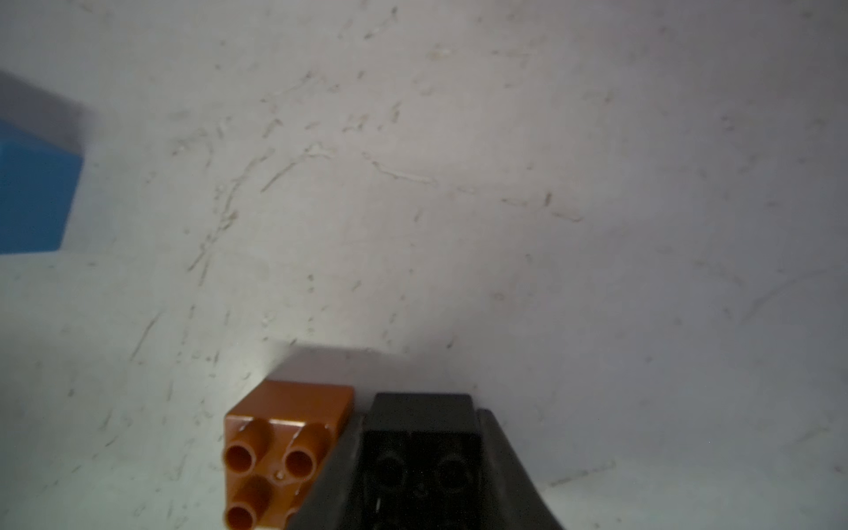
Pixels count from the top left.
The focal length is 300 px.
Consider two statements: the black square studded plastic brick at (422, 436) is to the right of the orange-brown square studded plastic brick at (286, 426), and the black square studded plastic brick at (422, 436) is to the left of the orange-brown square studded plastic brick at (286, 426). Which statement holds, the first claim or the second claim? the first claim
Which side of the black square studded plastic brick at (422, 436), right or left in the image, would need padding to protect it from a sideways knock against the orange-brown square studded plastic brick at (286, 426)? left
